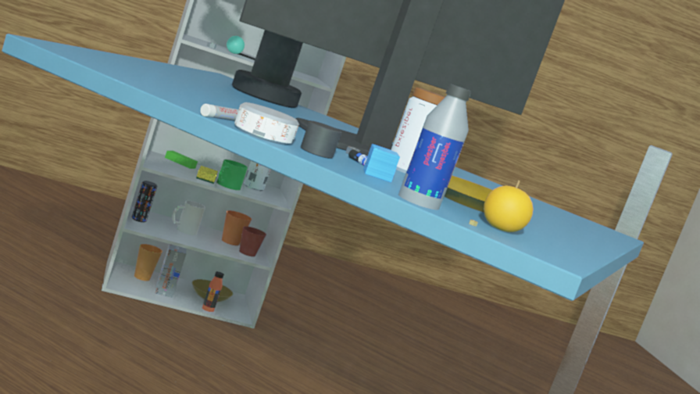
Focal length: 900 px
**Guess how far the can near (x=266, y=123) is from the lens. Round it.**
I'd estimate 1.2 m.

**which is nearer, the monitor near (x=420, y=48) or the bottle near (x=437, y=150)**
The bottle, by the look of it.

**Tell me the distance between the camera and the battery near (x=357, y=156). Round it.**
About 1.3 m from the camera.

